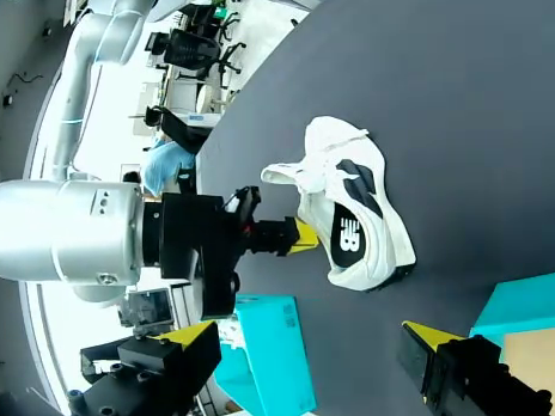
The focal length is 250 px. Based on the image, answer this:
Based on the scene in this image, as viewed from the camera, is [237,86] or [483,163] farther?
[237,86]

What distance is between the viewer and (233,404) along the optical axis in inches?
100.29

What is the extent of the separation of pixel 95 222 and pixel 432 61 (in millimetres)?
441

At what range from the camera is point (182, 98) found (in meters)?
3.764

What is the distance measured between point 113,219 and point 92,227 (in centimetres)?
2.0

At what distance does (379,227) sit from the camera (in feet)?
0.962

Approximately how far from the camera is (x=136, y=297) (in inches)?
90.62

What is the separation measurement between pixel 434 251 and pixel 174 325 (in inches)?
110.55

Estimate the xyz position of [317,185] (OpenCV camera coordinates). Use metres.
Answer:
(0.050, -0.028, 0.316)

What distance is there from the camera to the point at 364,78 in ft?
1.241

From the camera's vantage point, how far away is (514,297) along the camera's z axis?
14.1cm

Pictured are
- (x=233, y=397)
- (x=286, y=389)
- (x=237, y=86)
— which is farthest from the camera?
(x=237, y=86)

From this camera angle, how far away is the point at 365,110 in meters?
0.380

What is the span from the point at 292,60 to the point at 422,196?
46.4cm

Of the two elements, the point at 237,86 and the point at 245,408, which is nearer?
the point at 245,408

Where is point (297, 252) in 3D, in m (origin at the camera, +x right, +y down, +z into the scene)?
(0.041, 0.095, 0.529)

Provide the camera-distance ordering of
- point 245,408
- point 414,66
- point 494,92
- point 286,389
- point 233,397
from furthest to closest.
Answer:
point 233,397 > point 245,408 > point 286,389 > point 414,66 > point 494,92

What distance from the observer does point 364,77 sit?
37.8 cm

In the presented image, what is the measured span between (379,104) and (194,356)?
40.3 centimetres

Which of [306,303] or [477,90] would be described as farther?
[306,303]

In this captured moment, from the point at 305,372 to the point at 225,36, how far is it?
410.8 cm

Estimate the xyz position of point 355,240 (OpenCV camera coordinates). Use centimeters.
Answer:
(9.7, 4.1, 30.2)

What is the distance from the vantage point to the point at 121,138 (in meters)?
3.055
